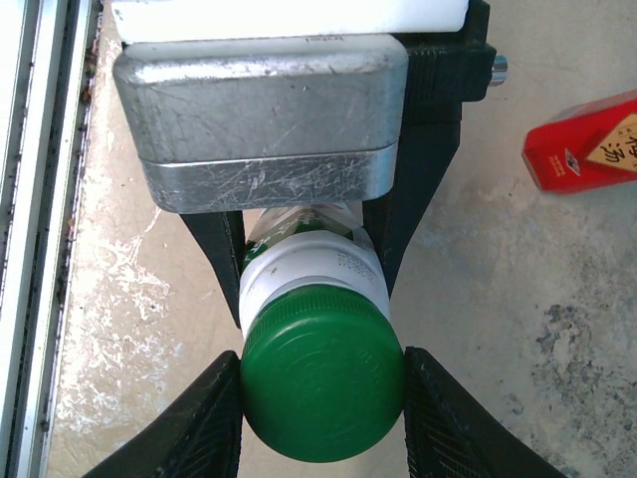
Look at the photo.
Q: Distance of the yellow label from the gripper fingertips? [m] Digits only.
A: 0.268
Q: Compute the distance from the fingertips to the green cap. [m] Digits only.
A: 0.012
